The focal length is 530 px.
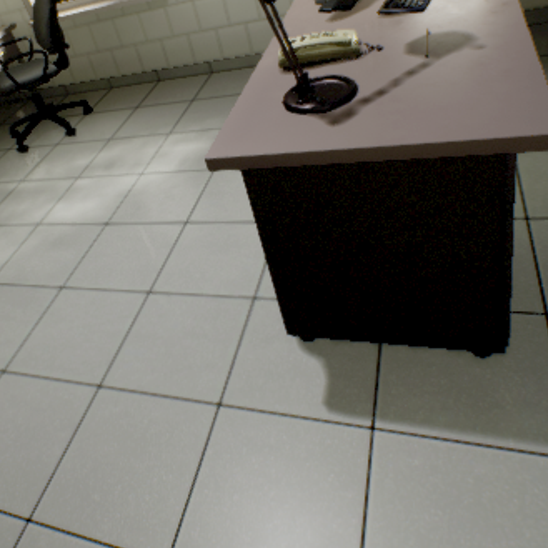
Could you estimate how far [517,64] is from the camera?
1.44 metres

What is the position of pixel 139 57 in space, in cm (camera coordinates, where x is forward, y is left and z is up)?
(426, 116, 187)

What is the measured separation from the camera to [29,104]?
4720 mm

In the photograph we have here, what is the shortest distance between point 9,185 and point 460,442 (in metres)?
3.18

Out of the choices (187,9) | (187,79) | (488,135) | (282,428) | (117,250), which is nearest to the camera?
(488,135)

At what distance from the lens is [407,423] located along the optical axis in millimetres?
1775

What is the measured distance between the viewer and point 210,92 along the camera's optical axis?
12.9 ft

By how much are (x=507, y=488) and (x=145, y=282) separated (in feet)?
5.06

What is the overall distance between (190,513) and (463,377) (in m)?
0.93

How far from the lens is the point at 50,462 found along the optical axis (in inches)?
73.1

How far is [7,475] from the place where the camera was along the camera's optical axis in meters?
1.84

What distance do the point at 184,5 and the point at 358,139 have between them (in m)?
3.22

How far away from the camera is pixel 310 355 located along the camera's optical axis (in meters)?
2.01

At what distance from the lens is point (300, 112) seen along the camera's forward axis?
4.84 feet

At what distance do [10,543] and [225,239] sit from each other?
1.48 metres

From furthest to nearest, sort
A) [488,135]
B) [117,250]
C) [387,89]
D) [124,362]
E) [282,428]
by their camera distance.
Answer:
[117,250]
[124,362]
[282,428]
[387,89]
[488,135]

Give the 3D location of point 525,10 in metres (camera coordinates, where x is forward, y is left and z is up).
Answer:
(3.55, -1.58, 1.71)

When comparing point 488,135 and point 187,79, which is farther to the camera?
point 187,79

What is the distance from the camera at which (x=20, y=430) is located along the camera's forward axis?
197 cm

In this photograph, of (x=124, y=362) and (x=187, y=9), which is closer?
(x=124, y=362)

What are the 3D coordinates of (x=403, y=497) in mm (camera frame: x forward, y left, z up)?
(1626, -323, -581)

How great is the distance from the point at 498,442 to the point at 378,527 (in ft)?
1.36
